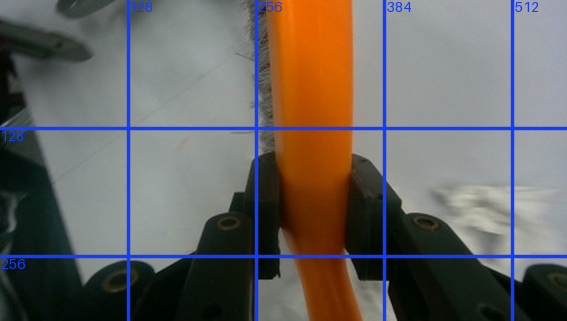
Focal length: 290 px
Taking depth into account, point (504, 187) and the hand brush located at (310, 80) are 0.148 m apart.
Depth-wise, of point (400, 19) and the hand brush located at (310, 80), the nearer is the hand brush located at (310, 80).
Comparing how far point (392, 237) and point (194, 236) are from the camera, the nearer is point (392, 237).
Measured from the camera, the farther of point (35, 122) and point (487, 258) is point (35, 122).
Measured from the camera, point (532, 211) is 0.157 m away.
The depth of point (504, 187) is 0.163 m.
